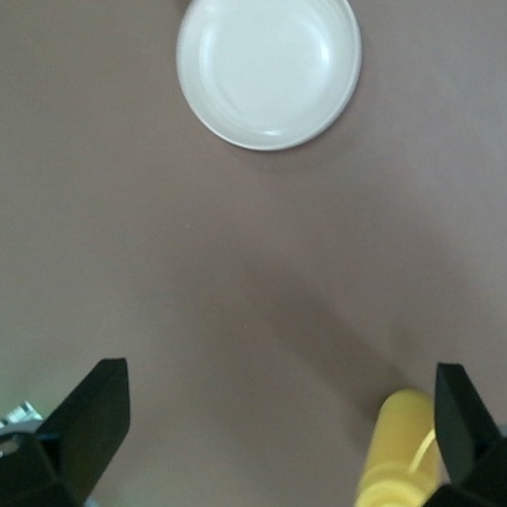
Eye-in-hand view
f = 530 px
I'm aiming for the yellow plastic squeeze bottle: left or right from here?
Answer: That's right.
To aim at the yellow plastic squeeze bottle, must I shift up or down in what my camera sees?
Answer: Looks like down.
How far away along the pointing direction is the yellow plastic squeeze bottle from the gripper fingertips? Roughly is fine.
Answer: 22 centimeters from the fingertips.
